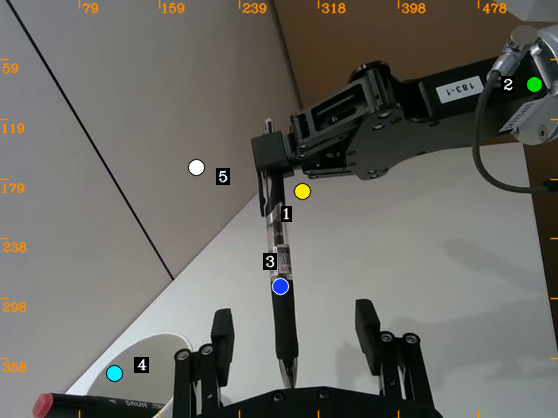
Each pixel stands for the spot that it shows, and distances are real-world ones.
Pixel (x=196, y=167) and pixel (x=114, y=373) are 39.9 cm apart.
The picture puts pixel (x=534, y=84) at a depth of 16.2 cm.
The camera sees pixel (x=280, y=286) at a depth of 17.6 cm.
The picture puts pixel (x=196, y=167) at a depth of 62.4 cm.
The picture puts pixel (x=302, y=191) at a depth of 72.9 cm.
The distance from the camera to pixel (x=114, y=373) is 28.5 cm.
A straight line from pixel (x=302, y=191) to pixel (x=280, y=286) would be 55.9 cm long.
